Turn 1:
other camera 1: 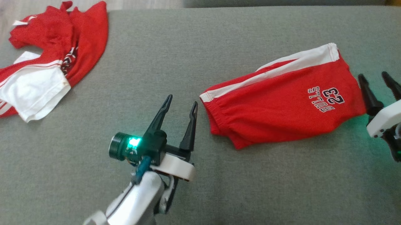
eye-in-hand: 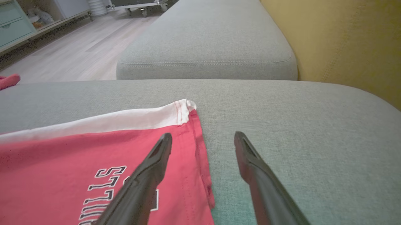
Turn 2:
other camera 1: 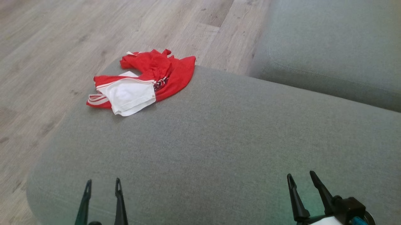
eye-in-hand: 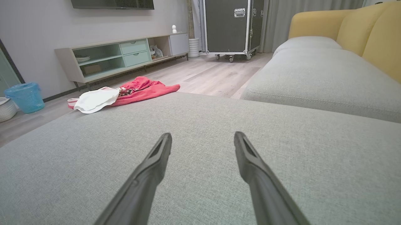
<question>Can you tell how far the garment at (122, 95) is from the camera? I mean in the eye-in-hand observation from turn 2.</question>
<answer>approx. 0.471m</answer>
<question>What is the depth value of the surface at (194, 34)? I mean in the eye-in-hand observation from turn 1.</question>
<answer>approx. 0.492m</answer>
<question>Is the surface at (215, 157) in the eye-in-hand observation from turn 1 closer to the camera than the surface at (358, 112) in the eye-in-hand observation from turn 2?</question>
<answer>yes</answer>
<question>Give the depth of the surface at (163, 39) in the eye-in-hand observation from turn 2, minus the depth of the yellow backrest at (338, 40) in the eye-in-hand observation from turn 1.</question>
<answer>2.244m</answer>
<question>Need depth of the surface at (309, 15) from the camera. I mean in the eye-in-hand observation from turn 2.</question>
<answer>approx. 2.037m</answer>
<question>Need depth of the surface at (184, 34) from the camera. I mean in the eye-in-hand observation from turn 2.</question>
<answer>approx. 2.767m</answer>
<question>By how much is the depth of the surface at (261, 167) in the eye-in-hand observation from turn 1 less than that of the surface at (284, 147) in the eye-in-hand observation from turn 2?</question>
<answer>0.158m</answer>
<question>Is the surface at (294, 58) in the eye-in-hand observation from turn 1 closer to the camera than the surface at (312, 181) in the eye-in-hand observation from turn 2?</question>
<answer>no</answer>
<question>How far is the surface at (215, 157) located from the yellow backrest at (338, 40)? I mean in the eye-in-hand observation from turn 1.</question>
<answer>approx. 0.396m</answer>
